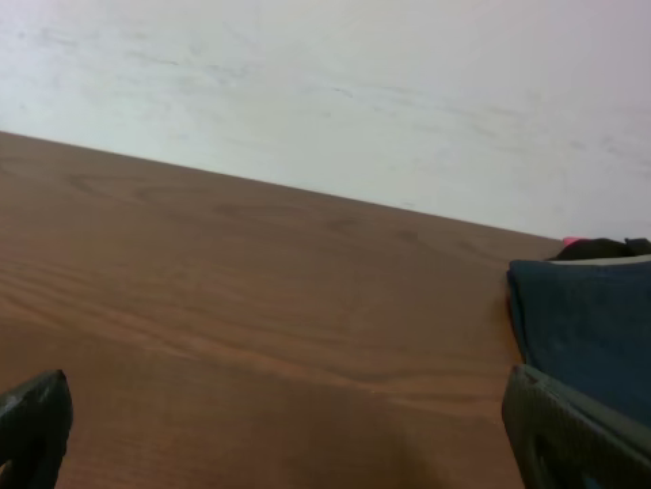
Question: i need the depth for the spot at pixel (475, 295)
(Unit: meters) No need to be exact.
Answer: about 0.47 meters

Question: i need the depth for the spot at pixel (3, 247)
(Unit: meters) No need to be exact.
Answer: about 0.37 meters

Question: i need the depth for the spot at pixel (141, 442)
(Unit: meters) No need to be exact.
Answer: about 0.25 meters

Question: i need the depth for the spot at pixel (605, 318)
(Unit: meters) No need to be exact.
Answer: about 0.44 meters

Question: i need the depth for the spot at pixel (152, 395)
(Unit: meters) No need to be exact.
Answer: about 0.28 meters

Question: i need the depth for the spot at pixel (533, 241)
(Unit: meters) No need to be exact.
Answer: about 0.61 meters

